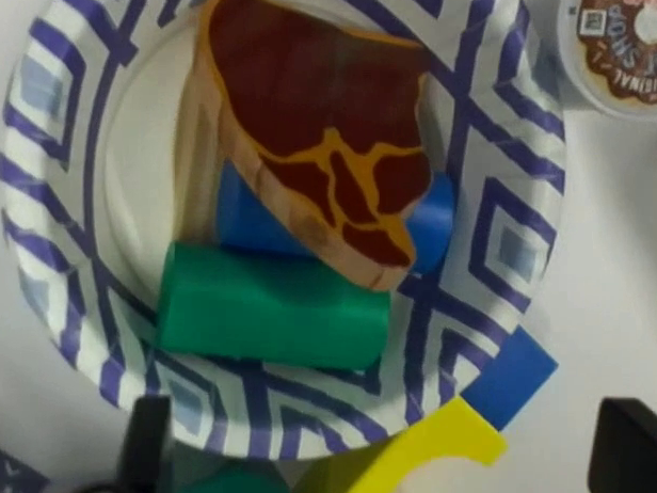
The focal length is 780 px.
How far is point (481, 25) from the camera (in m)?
0.21
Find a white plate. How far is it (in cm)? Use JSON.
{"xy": [45, 164], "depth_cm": 19.8}
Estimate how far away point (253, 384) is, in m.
0.23
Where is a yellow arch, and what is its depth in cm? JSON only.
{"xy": [390, 479], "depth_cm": 23.5}
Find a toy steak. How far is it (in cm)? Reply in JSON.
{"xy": [311, 90], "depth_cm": 20.8}
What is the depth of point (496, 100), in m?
0.22
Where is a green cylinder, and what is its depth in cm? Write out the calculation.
Position in the image: (274, 307)
Endpoints: (160, 295), (388, 321)
Span in the image = √((388 - 160)² + (321 - 295)²) = 229 px
Physical span ≈ 6.5 cm
Distance = focal length × physical span / span in the image = 780 × 6.5 / 229 = 22.1 cm
